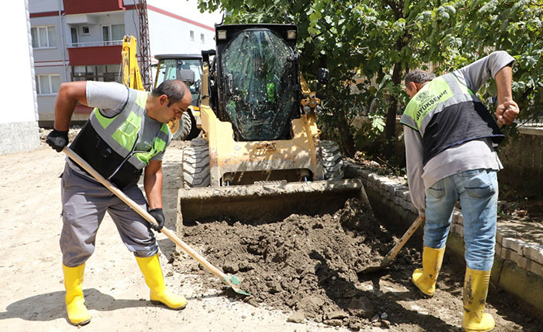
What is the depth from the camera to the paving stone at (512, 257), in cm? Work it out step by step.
Edges: (501, 248), (523, 258)
Actual size across the line of sight ~ 19.0 cm
Size in the image = sqrt((523 - 501)**2 + (258 - 248)**2) = 24 px
Focal length ~ 440 px
Distance from the camera = focal length * actual size / size in the image = 440 * 19.0 / 24 = 348.3 cm
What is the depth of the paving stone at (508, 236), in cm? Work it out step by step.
Edges: (496, 234), (517, 237)
Actual size across the line of sight ~ 18.6 cm
Size in the image = sqrt((517 - 496)**2 + (237 - 234)**2) = 21 px
Distance from the camera = focal length * actual size / size in the image = 440 * 18.6 / 21 = 389.7 cm
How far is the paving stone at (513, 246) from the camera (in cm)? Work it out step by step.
Edges: (502, 239), (523, 249)
Actual size across the line of sight ~ 18.3 cm
Size in the image = sqrt((523 - 502)**2 + (249 - 239)**2) = 23 px
Distance from the camera = focal length * actual size / size in the image = 440 * 18.3 / 23 = 350.1 cm
